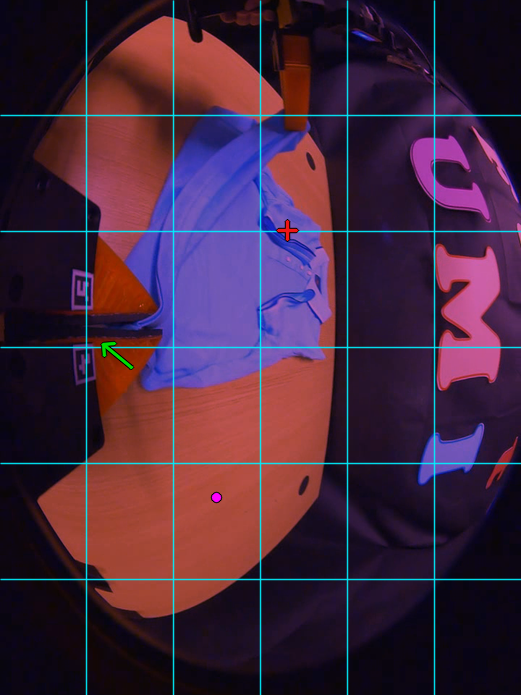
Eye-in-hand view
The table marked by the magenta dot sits 250 mm from the camera.
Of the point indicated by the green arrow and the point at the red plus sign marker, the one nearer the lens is the point indicated by the green arrow.
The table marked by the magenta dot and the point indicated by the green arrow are 261 mm apart.
